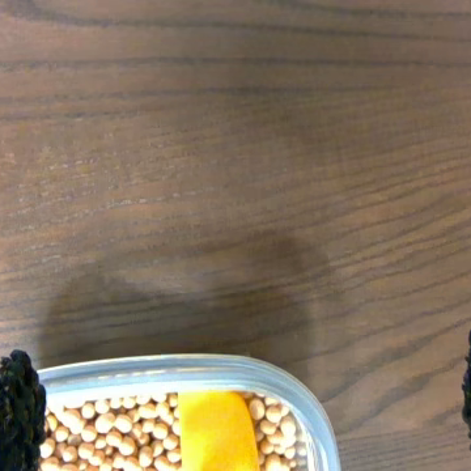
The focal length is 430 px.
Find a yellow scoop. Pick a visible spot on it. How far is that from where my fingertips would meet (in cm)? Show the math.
Where the fingertips would meet: pixel (239, 389), depth: about 9.5 cm
Yellow scoop: pixel (216, 432), depth: about 16.8 cm
Forward = object depth - fingertip depth = 16.8 - 9.5 = 7.3 cm
Right of the fingertips: about -0.9 cm
Down from the fingertips: about 4.4 cm
Total distance = sqrt(forward^2 + right^2 + down^2) = sqrt(7.3^2 + (-0.9)^2 + 4.4^2) = 8.6 cm
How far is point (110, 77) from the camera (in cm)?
23.2
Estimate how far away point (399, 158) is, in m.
0.24
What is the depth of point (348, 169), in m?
0.24
